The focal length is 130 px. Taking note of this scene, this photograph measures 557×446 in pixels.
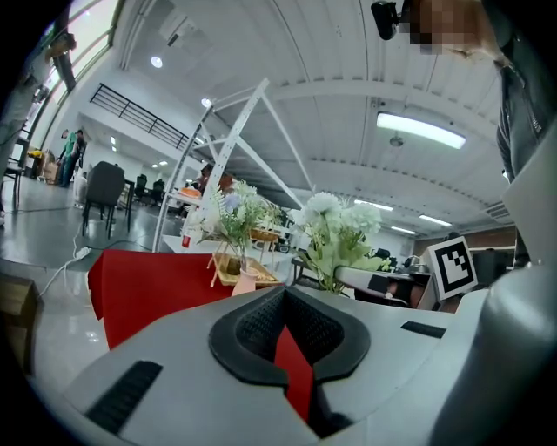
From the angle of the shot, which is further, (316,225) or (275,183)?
(275,183)

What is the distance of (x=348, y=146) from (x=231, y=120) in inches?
84.60

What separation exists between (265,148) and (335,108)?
123.9 cm

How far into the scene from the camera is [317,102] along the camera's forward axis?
1456mm

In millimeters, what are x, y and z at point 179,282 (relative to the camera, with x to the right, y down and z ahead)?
(-310, 185, 325)

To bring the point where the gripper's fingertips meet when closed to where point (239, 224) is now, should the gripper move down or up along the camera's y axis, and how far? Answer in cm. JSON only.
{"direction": "up", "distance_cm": 4.9}

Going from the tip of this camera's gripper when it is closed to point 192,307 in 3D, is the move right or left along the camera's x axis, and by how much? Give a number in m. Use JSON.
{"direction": "left", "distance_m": 0.225}

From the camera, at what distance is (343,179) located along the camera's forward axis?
11.127 feet

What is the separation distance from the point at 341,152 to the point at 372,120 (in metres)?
0.980

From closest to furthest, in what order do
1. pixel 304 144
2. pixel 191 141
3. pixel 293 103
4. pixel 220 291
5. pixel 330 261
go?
pixel 330 261 → pixel 220 291 → pixel 191 141 → pixel 293 103 → pixel 304 144

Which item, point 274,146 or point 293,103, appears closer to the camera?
point 274,146

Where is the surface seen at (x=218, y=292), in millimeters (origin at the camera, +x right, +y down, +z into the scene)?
(-193, 218, 361)

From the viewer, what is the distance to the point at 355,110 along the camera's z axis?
1.355 meters

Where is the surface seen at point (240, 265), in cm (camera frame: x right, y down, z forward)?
(-16.3, 17.5, 51.1)

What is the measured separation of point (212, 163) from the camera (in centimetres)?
112.0

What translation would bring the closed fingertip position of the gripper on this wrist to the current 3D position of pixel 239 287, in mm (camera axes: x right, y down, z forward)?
(-101, 96, 165)

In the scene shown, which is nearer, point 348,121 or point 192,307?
point 192,307

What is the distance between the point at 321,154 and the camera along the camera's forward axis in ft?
8.868

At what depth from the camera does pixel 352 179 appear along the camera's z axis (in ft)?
10.626

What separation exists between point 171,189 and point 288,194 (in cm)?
115.4

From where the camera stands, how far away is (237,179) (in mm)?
1453

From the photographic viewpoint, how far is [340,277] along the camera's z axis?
0.550 feet

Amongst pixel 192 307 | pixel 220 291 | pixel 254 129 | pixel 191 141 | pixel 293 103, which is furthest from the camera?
pixel 293 103

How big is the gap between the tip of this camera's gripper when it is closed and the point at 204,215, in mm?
646

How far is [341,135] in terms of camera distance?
1.940 metres

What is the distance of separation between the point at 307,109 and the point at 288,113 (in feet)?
1.116

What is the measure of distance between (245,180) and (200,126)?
0.746m
